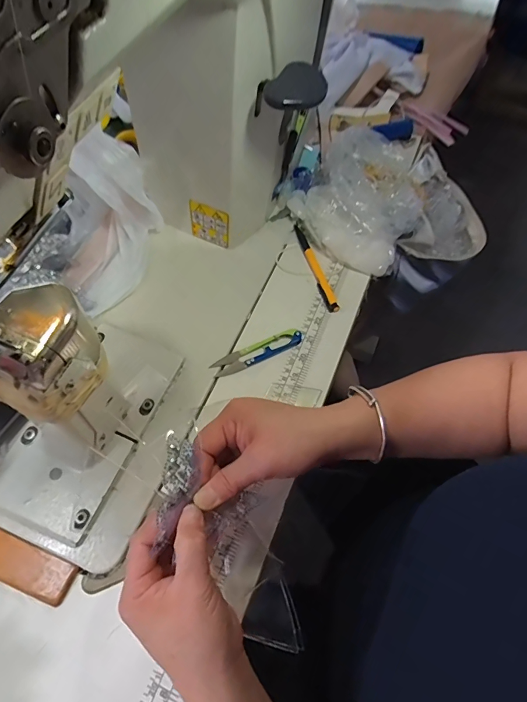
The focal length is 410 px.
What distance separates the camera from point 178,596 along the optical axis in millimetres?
260

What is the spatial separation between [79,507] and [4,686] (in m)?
0.136

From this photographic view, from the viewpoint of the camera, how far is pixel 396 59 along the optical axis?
0.674 meters

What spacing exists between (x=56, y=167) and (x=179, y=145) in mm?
246

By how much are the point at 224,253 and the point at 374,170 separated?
218mm

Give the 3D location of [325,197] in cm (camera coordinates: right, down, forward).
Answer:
(7.5, -18.8, 50.5)

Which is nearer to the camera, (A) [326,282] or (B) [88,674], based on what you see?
(B) [88,674]

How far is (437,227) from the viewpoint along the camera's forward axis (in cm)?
59.0

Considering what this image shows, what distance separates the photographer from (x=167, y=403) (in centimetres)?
42.1

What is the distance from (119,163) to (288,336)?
24.1 centimetres

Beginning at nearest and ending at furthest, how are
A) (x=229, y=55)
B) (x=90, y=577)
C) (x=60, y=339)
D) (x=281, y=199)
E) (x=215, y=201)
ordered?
(x=60, y=339), (x=229, y=55), (x=90, y=577), (x=215, y=201), (x=281, y=199)

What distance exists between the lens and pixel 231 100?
34.8 cm

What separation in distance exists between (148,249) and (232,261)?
102 millimetres

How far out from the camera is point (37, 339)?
25.3cm

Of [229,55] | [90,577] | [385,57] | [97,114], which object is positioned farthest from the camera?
[385,57]

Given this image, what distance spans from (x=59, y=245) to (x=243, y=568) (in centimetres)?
39.3

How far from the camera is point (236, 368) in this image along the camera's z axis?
1.447 ft

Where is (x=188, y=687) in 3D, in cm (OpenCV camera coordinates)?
(-4.6, 20.6, 25.2)

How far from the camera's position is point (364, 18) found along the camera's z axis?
816mm

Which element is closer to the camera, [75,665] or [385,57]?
[75,665]

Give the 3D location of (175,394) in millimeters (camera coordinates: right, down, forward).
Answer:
(-91, 45, 427)

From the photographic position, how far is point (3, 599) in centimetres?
34.8

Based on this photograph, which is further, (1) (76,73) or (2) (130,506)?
(2) (130,506)
